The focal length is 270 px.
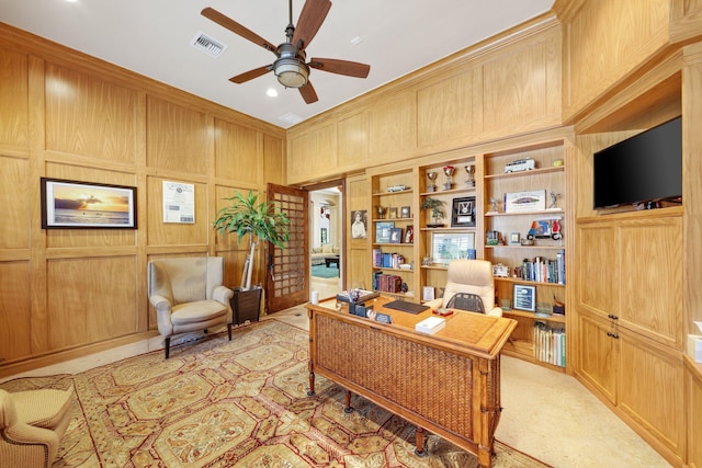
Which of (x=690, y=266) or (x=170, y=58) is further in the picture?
(x=170, y=58)

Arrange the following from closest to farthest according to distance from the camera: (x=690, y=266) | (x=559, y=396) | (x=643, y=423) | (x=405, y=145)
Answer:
(x=690, y=266) → (x=643, y=423) → (x=559, y=396) → (x=405, y=145)

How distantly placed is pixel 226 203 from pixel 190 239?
0.80 metres

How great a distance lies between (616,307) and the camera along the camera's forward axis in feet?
6.77

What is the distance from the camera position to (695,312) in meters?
1.51

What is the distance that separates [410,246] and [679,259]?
253 centimetres

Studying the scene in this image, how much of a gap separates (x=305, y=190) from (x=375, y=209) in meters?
1.88

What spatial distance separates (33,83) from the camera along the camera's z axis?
2.80 m

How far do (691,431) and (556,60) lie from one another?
2988 millimetres

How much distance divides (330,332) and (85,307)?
3.06 metres

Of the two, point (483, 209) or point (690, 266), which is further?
point (483, 209)

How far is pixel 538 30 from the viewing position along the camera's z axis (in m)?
2.63

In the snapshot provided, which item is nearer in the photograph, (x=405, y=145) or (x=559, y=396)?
(x=559, y=396)

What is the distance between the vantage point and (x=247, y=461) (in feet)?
5.39

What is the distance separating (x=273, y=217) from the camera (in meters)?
4.38

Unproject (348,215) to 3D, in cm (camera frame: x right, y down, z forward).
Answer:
(-5, -32, 457)

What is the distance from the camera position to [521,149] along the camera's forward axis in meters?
2.93

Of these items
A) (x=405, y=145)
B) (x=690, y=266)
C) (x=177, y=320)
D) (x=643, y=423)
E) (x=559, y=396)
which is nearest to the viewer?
(x=690, y=266)

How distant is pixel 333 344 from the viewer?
2160 millimetres

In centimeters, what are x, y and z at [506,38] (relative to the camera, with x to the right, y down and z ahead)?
(160, -202, 277)

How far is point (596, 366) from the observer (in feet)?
7.45

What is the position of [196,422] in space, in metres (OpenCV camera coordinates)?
(-1.15, 1.41, 1.99)

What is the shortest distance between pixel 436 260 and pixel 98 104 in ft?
15.1
